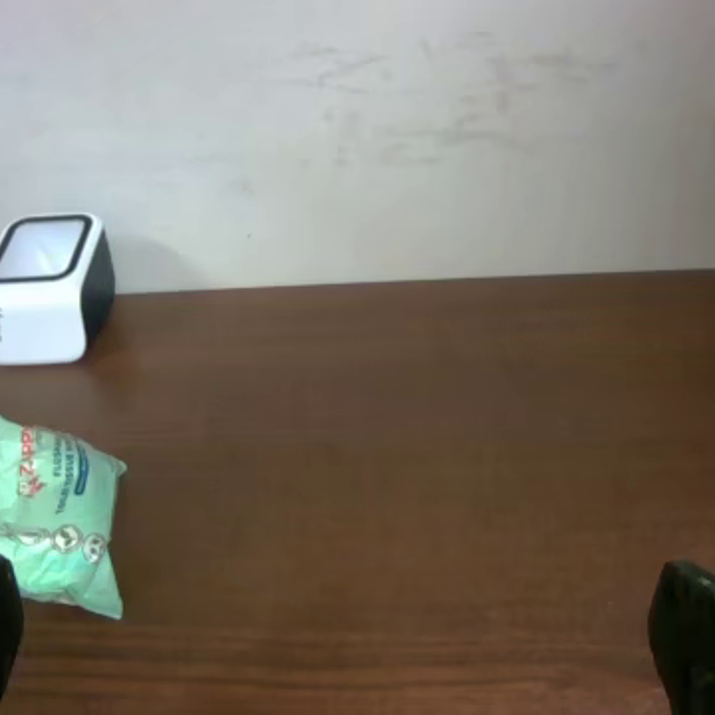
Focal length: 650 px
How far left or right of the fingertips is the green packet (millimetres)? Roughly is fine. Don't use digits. Left by one hundred thirty-eight millimetres
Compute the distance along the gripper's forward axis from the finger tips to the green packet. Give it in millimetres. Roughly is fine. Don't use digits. One hundred seventy-nine millimetres
